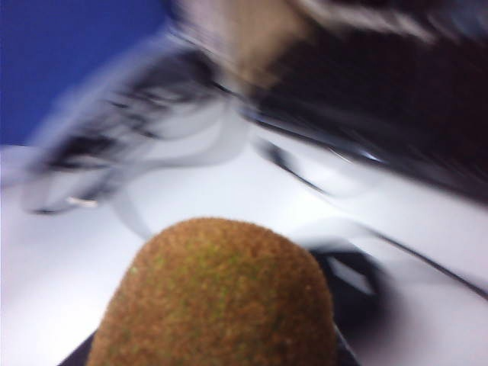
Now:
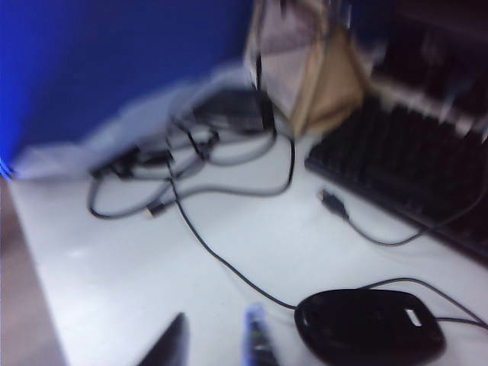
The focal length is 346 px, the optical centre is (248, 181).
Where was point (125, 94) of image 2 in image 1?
[59, 83]
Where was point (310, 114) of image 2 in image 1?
[245, 59]
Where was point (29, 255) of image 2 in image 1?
out of view
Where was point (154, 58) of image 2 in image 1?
[78, 37]
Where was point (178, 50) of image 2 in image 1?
[103, 23]
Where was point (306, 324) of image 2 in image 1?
hidden
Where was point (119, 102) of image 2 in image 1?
[55, 92]
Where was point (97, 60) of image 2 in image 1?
[16, 51]
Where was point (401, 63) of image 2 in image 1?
out of view
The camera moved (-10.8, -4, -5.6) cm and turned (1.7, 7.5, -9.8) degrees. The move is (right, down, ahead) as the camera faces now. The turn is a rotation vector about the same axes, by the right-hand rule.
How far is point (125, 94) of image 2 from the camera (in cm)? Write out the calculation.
In image 1: (59, 83)
Lens distortion: small
Without the rotation = (59, 83) rotated by (-1.7, -7.5, 9.8) degrees = (19, 50)
Disparity in x = 19 - 125 = -106 px
Pixels from centre = 19 - 248 = -229 px
Depth = (focal length · move right - pixels from centre · move ahead) / disparity = (346 · (-10.8) - (-229) · (-5.6)) / (-106) = (-3736.8 - 1282.4) / (-106) = -5019.2 / (-106) = 47.4 cm
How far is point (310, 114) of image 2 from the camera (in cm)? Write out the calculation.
In image 1: (245, 59)
Lens distortion: small
Without the rotation = (245, 59) rotated by (-1.7, -7.5, 9.8) degrees = (220, 67)
Disparity in x = 220 - 310 = -90 px
Pixels from centre = 220 - 248 = -28 px
Depth = (focal length · move right - pixels from centre · move ahead) / disparity = (346 · (-10.8) - (-28) · (-5.6)) / (-90) = (-3736.8 - 156.8) / (-90) = -3893.6 / (-90) = 43.3 cm
